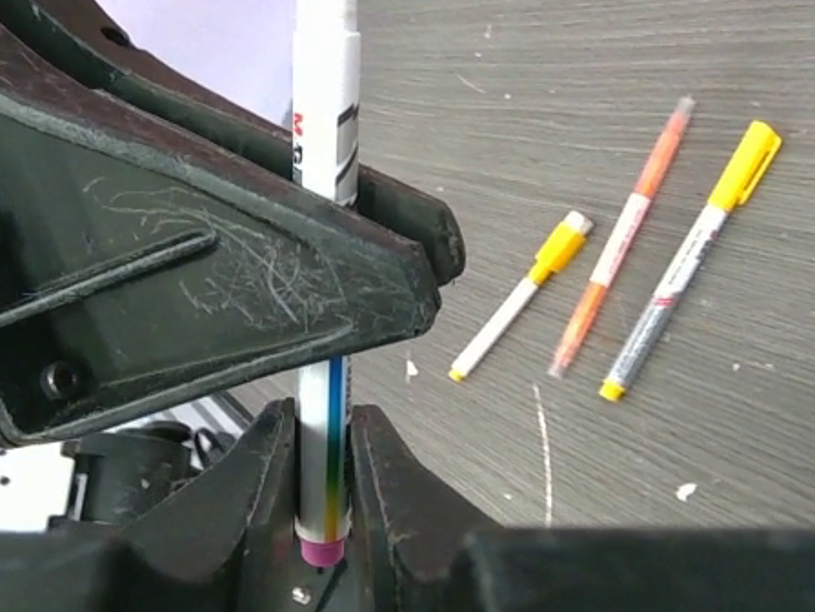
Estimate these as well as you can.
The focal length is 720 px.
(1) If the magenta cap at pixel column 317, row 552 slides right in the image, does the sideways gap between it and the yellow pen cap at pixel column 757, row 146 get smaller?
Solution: yes
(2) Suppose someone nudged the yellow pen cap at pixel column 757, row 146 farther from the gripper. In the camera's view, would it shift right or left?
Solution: right
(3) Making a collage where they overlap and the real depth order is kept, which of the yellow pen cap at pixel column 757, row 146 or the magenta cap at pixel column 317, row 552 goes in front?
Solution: the magenta cap
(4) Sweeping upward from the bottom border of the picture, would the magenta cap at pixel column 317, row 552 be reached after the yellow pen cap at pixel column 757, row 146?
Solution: no
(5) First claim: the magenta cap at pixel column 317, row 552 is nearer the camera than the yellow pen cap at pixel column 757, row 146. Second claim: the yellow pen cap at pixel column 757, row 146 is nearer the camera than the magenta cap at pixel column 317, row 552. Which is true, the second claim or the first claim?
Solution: the first claim
